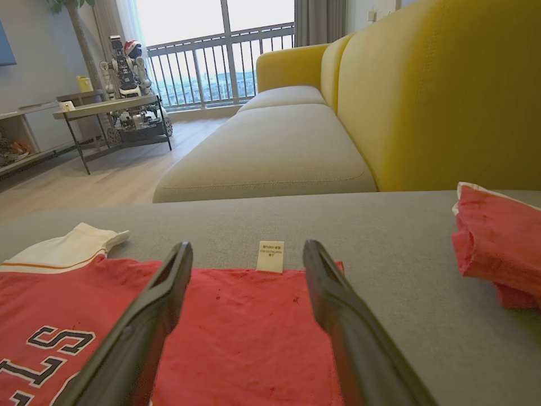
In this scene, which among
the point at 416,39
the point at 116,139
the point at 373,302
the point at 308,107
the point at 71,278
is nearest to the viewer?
the point at 373,302

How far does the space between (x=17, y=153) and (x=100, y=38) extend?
6.459 ft

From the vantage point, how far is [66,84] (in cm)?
287.3

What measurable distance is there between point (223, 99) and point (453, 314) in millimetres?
4214

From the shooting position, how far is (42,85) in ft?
8.485

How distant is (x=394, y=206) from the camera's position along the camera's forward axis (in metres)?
0.412

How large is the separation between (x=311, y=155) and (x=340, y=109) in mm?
739

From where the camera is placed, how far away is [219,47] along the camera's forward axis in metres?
3.792

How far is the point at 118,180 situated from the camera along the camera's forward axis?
187.5 cm

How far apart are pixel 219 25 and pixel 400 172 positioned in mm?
3908

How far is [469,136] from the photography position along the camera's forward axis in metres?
0.544

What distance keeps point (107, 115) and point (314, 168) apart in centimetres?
293.5

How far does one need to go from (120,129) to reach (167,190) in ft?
8.456

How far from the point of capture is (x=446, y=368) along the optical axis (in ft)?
0.626

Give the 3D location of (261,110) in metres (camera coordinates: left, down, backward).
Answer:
(0.054, -0.503, -1.566)

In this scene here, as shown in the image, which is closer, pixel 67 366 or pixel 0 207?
pixel 67 366

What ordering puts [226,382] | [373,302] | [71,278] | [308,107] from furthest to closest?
[308,107] > [71,278] > [373,302] > [226,382]

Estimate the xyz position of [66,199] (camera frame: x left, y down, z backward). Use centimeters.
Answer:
(128.0, -2.4, -163.5)

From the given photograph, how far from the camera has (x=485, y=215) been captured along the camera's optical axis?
0.267m

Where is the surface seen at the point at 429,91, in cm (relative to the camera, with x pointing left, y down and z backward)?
(-27.9, -19.7, -53.2)

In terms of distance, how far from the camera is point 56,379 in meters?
0.193

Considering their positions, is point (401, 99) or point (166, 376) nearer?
point (166, 376)

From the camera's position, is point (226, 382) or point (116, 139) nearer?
point (226, 382)
